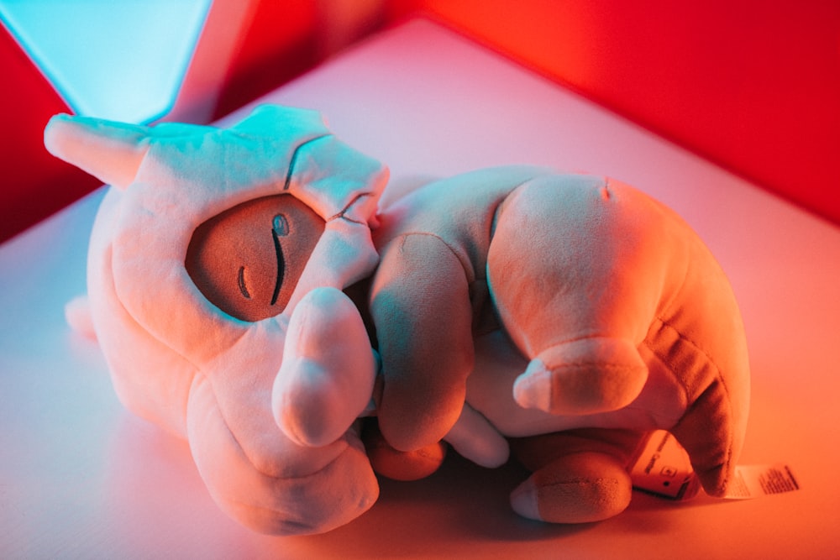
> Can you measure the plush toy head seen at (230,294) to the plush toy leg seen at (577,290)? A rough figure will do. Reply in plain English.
Around 6 inches, point to point.
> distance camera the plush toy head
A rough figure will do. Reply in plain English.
The camera is 17 inches from the plush toy head.
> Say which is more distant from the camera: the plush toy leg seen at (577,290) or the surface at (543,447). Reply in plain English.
My answer is the surface at (543,447).
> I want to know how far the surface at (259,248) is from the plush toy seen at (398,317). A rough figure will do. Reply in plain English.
Roughly 3 inches.
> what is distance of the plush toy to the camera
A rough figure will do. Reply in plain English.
16 inches, roughly.
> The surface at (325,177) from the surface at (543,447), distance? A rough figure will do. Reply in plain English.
6 inches
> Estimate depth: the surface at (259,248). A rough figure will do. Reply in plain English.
Roughly 17 inches from the viewpoint.
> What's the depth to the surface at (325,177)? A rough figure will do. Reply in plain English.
18 inches or so.
